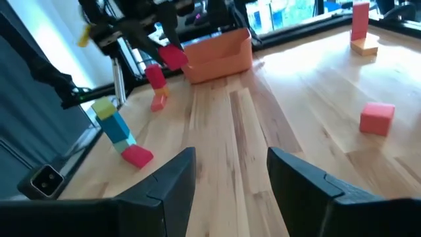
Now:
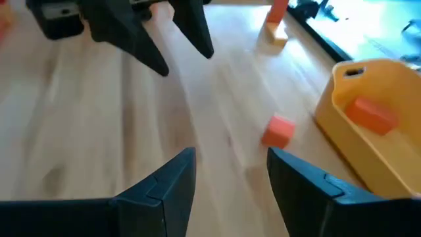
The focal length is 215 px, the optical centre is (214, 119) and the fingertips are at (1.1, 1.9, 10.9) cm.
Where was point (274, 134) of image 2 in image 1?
[369, 118]
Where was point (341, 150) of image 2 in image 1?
out of view
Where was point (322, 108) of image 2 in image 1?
out of view
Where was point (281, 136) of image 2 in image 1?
[379, 118]
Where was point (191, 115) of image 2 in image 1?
[287, 121]
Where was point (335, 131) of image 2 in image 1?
out of view
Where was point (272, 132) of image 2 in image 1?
[367, 117]
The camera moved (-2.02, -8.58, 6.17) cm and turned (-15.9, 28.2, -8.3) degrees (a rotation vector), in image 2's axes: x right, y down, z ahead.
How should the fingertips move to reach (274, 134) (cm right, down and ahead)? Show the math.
Same point in image 1: (369, 118)
Lens distortion: small
With the camera's turn undone = (369, 118) rotated by (15.9, -28.2, 8.3) degrees = (247, 74)
Parallax in y = 74 - 134 = -60 px
Pixels from centre = 74 - 119 = -45 px
Depth = (focal length * move down - pixels from centre * move ahead) / parallax = (215 * (-8.58) - (-45) * 6.17) / (-60) = (-1844.7 - (-277.65)) / (-60) = -1567.05 / (-60) = 26.1 cm
Right of the camera = (x - centre x) * depth / focal length = (274 - 214) * 26.1 / 215 = 7.3 cm
Down from the camera = (y - centre y) * depth / focal length = (134 - 119) * 26.1 / 215 = 1.8 cm
From the fingertips = (right, down, depth) - fingertips = (7.3, 1.8, 26.1) - (1.1, 1.9, 10.9) = (6.2, -0.1, 15.2) cm
Between the fingers? no
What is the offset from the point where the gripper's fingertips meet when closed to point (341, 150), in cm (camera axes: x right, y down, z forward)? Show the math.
Same point in image 1: out of view, so can't triangulate
Depth: about 28.3 cm
Right of the camera = (x - centre x) * depth / focal length = (341 - 214) * 28.3 / 215 = 16.7 cm
Down from the camera = (y - centre y) * depth / focal length = (150 - 119) * 28.3 / 215 = 4.1 cm
From the fingertips = (right, down, depth) - fingertips = (16.7, 4.1, 28.3) - (1.1, 1.9, 10.9) = (15.6, 2.2, 17.4) cm
Between the fingers? no
